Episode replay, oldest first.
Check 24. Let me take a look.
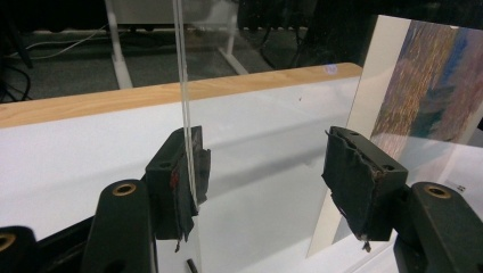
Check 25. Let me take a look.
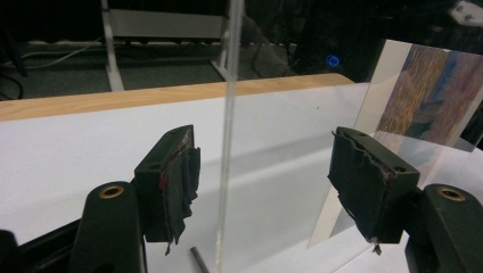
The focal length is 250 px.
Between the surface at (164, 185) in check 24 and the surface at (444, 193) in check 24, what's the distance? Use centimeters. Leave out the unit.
7.7
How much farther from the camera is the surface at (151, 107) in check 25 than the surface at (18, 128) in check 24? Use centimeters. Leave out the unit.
8.7
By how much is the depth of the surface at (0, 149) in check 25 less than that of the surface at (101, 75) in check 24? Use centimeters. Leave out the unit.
125.1
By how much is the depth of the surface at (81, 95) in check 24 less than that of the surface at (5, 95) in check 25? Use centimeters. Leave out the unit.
91.9
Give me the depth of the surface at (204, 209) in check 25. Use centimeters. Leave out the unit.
24.2
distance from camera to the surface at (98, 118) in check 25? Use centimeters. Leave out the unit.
31.6
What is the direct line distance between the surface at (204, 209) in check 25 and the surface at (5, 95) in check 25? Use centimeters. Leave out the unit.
159.3
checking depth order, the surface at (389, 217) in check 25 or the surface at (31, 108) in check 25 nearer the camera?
surface at (389, 217) in check 25
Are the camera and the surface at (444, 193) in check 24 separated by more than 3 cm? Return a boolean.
true
